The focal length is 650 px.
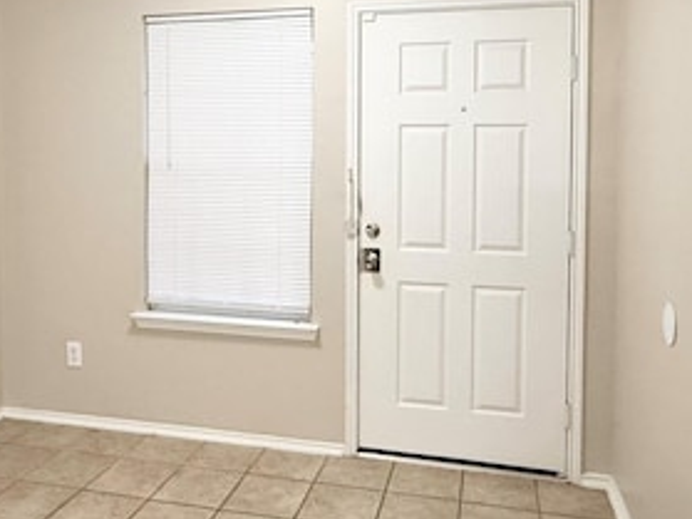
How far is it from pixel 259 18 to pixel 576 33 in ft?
4.57

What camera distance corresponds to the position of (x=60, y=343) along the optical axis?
10.9ft

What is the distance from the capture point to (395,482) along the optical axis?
9.43 ft

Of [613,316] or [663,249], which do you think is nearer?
[663,249]

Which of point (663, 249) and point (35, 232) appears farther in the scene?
point (35, 232)

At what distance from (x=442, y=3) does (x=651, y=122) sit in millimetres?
1028

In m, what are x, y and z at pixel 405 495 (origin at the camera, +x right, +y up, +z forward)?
(0.23, -0.92, 2.78)

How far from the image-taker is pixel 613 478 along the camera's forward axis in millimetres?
2818

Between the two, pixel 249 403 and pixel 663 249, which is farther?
pixel 249 403

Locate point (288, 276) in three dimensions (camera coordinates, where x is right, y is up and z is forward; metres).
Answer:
(-0.27, -0.05, 3.04)

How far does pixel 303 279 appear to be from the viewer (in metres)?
3.03

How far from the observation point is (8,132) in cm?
319

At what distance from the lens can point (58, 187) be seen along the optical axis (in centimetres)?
320

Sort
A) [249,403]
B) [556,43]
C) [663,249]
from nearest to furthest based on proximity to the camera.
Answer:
[663,249], [556,43], [249,403]

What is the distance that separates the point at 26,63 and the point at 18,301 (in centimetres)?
122

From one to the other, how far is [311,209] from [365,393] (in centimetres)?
86

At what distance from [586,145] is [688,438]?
1.29 meters

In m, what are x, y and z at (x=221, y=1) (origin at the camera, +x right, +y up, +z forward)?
(-0.58, 1.22, 2.85)

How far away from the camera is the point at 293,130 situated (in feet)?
9.56

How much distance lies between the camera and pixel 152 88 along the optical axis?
3011 mm

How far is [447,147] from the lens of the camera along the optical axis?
2.78 m

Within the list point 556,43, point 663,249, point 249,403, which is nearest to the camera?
point 663,249

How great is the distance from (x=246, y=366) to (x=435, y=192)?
1204 mm
